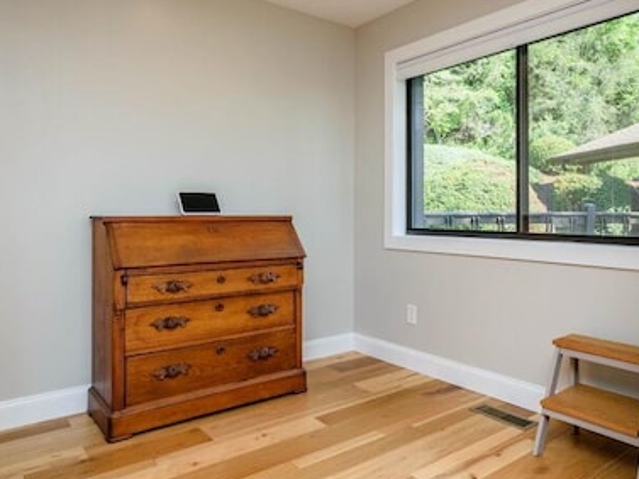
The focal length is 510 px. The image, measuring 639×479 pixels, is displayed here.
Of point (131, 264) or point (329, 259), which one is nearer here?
point (131, 264)

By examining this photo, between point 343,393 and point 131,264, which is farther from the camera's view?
point 343,393

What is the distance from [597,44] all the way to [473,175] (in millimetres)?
991

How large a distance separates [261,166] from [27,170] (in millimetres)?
1285

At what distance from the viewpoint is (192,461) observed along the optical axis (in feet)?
7.28

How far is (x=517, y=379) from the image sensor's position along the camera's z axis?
8.83 ft

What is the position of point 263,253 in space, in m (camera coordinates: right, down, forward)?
(-0.30, 0.07, 2.85)

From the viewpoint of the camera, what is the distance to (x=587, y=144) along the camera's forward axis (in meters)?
2.43

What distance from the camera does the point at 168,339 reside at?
256 centimetres

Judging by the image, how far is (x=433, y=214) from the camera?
11.1 ft

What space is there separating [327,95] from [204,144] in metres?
1.02

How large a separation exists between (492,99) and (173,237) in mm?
1944

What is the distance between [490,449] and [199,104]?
2.41 meters

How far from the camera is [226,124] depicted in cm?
319

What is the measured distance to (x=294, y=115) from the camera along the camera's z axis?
137 inches

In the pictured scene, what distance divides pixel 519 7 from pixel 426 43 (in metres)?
0.67

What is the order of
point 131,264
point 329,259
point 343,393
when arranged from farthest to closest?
point 329,259, point 343,393, point 131,264

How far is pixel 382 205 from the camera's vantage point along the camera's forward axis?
354 cm

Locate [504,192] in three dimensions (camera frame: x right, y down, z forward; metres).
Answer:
(1.07, -0.27, 2.87)

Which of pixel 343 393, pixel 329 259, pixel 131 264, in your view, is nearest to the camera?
pixel 131 264

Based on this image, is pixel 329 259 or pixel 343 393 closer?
pixel 343 393

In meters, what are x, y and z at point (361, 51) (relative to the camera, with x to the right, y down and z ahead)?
(0.32, -1.38, 3.69)

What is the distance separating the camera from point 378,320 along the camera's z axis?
3605 millimetres
